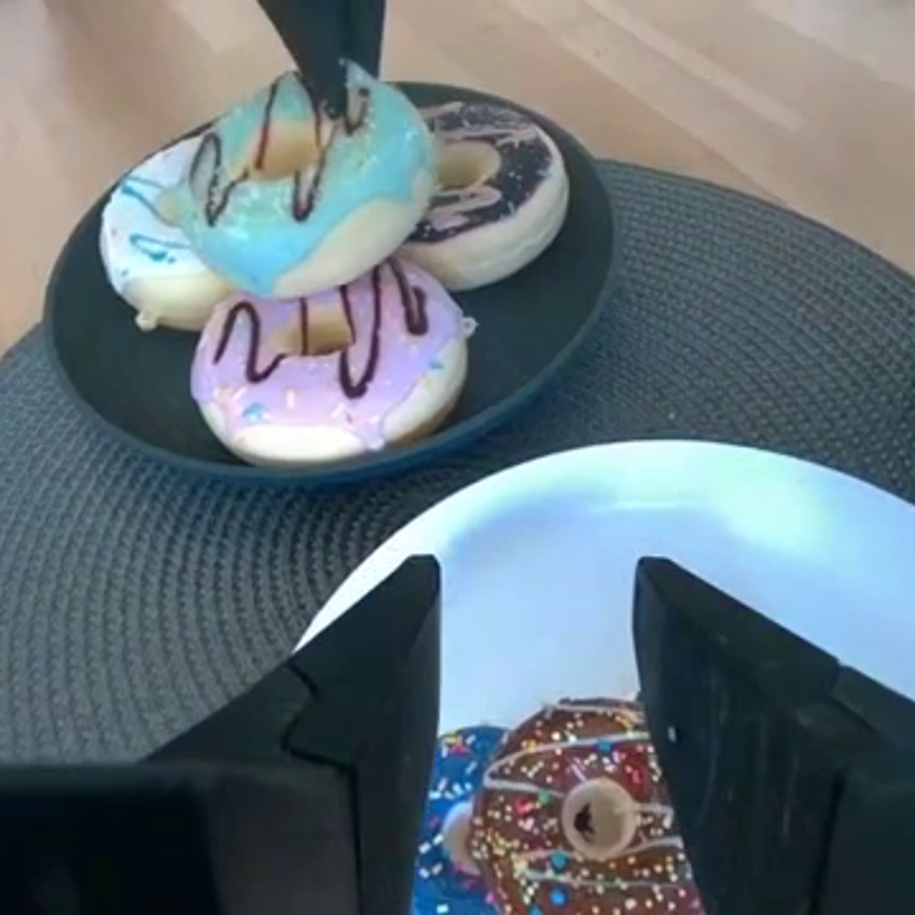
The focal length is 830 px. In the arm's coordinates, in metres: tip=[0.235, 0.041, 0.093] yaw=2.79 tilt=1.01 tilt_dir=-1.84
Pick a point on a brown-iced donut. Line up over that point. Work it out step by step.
Brown-iced donut: at (583, 812)
Where the gripper would land: (575, 748)
Error right in the image ~ 0.001 m
Error up in the image ~ -0.010 m
Image right, in the arm's axes = (cos(yaw), sin(yaw)) = (cos(2.79), sin(2.79)) = (-0.939, 0.344)
Image up, in the arm's axes = (-sin(yaw), cos(yaw)) = (-0.344, -0.939)
Move = error right * image right + error up * image up = 0.001 * (-0.939, 0.344) + (-0.010) * (-0.344, -0.939) = (0.003, 0.010) m
Goal = tip + move = (0.235, 0.041) + (0.003, 0.010) = (0.238, 0.051) m
Length of the move = sqrt(0.003**2 + 0.010**2) = 0.010 m
Lined up to begin with (within 0.02 m)? 0.010 < 0.02, so yes
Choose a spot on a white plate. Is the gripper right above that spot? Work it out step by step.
White plate: at (857, 550)
Where the gripper would land: (575, 748)
Error right in the image ~ 0.077 m
Error up in the image ~ 0.059 m
Image right, in the arm's axes = (cos(yaw), sin(yaw)) = (cos(2.79), sin(2.79)) = (-0.939, 0.344)
Image up, in the arm's axes = (-sin(yaw), cos(yaw)) = (-0.344, -0.939)
Move = error right * image right + error up * image up = 0.077 * (-0.939, 0.344) + 0.059 * (-0.344, -0.939) = (-0.093, -0.029) m
Goal = tip + move = (0.235, 0.041) + (-0.093, -0.029) = (0.142, 0.012) m
Length of the move = sqrt((-0.093)**2 + (-0.029)**2) = 0.097 m
Lined up (within 0.02 m)? 0.097 >= 0.02, so no
